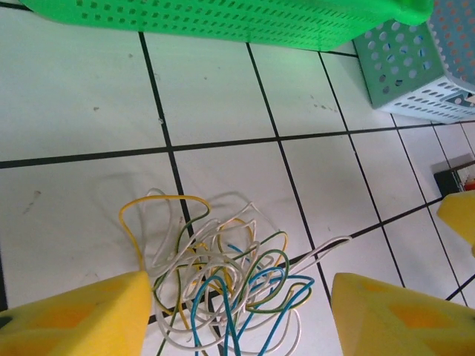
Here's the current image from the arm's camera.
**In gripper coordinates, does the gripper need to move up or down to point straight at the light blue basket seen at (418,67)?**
up

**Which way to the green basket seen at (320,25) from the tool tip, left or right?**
right

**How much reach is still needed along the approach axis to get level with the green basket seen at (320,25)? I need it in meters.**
0.215 m

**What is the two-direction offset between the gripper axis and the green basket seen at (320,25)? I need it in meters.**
0.070 m right, 0.080 m up

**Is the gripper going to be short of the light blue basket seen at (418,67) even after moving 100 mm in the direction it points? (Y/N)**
Y

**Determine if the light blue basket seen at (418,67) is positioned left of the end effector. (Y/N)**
N

